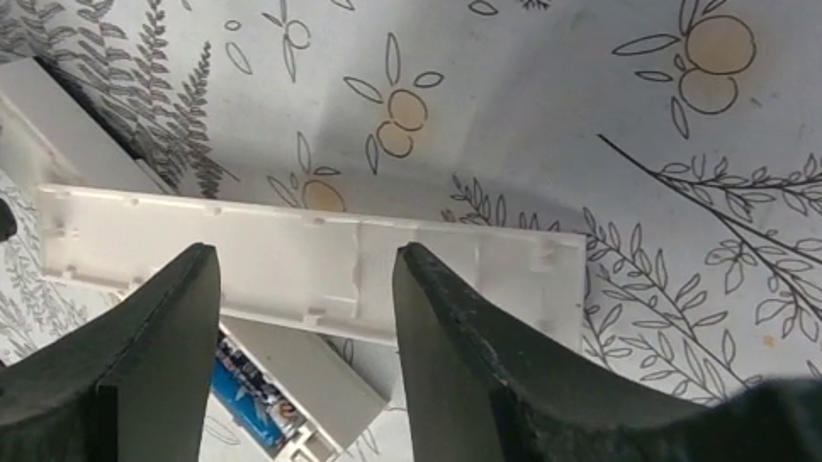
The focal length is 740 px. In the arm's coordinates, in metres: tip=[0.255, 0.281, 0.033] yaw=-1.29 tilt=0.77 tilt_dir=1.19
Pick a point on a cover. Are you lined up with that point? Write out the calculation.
Cover: at (311, 262)
Where the gripper would land, going straight down: (378, 208)
Offset right in the picture: about -0.011 m
Offset up in the picture: about -0.013 m
Picture right, in the arm's axes = (cos(yaw), sin(yaw)) = (cos(-1.29), sin(-1.29)) = (0.277, -0.961)
Picture up, in the arm's axes = (-sin(yaw), cos(yaw)) = (0.961, 0.277)
Move = offset right * picture right + offset up * picture up = -0.011 * (0.277, -0.961) + (-0.013) * (0.961, 0.277) = (-0.016, 0.007) m
New position = tip + move = (0.255, 0.281) + (-0.016, 0.007) = (0.239, 0.288) m
Distance to move = sqrt((-0.016)^2 + 0.007^2) = 0.017 m
Lined up (within 0.02 m)? 0.017 < 0.02, so yes
